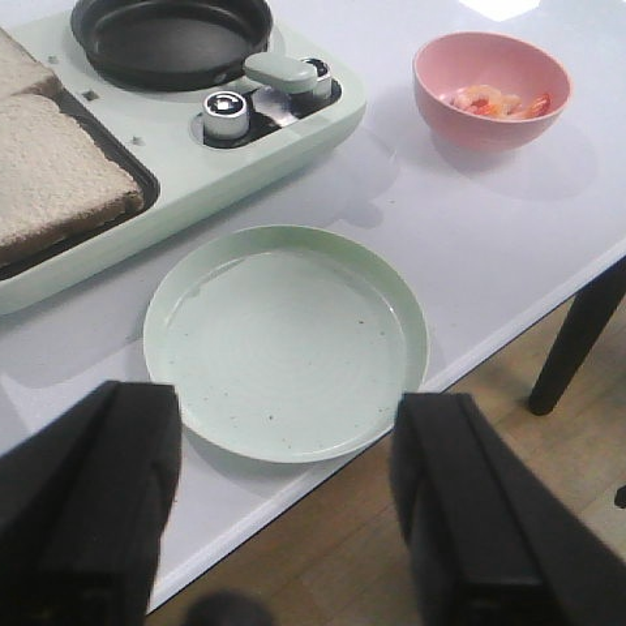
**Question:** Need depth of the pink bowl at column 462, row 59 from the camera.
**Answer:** around 23.6 inches

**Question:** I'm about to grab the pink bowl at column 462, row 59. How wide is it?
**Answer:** around 5.3 inches

